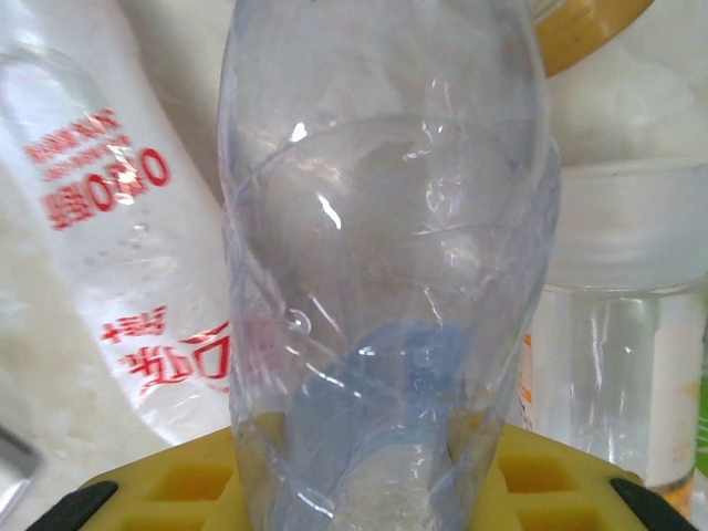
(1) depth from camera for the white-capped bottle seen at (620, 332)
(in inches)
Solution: About 5.3 inches
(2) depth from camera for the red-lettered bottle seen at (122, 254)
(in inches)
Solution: About 5.7 inches
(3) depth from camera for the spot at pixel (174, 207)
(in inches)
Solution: About 5.5 inches
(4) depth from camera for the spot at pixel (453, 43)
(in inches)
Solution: About 6.2 inches
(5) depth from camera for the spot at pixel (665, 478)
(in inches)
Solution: About 5.6 inches
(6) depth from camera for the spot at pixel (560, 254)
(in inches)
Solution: About 5.5 inches
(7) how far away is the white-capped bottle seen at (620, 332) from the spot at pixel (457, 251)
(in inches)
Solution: About 2.3 inches
